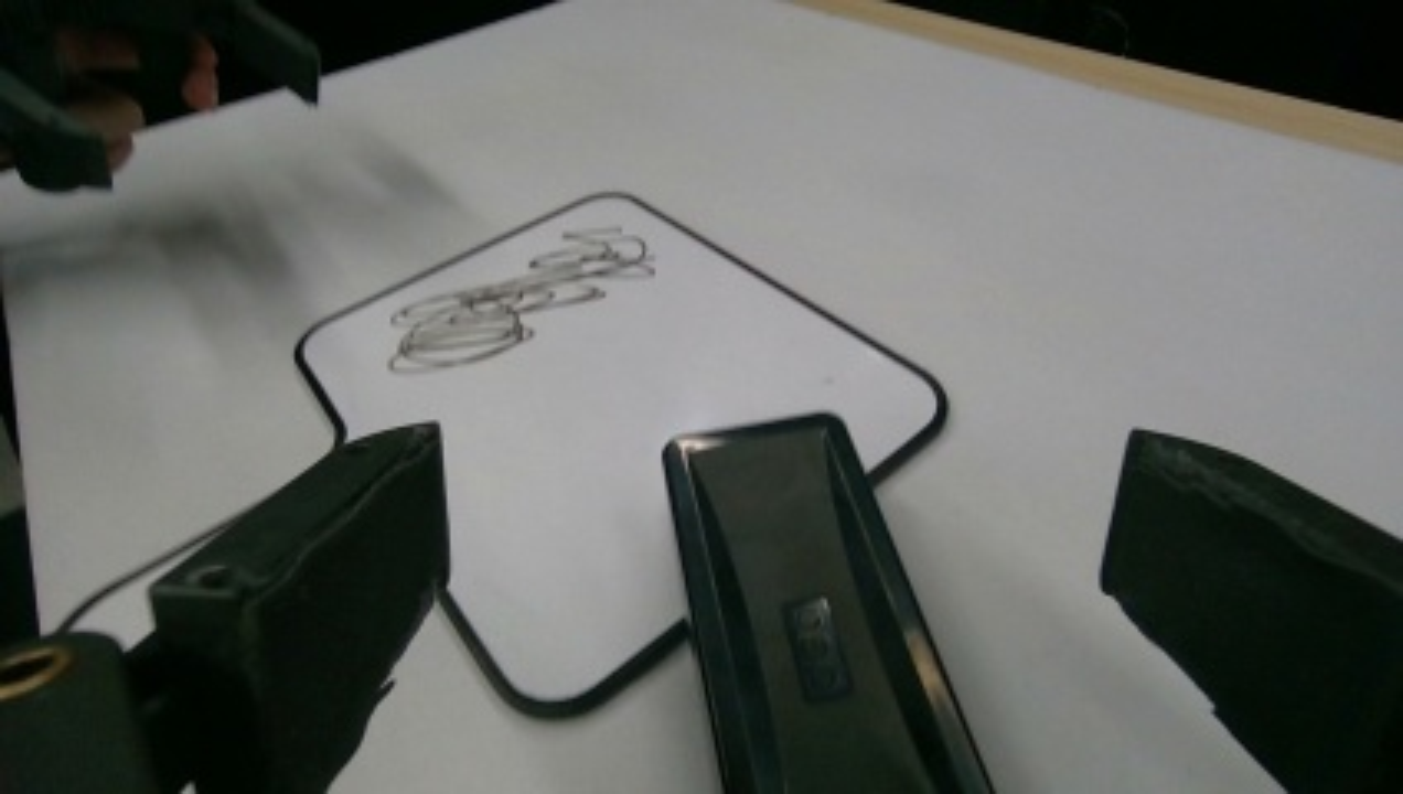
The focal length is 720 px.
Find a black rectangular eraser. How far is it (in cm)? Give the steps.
Position in the image: (832, 696)
Opposite edges: (694, 642), (912, 597)
Apparent span = √((912 − 694)² + (642 − 597)²) = 223 px
Actual span ≈ 4.7 cm
Depth = focal length × actual span / apparent span = 720 × 4.7 / 223 = 15.2 cm
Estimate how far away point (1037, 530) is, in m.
0.195
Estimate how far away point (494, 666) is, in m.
0.181
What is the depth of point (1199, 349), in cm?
23.6
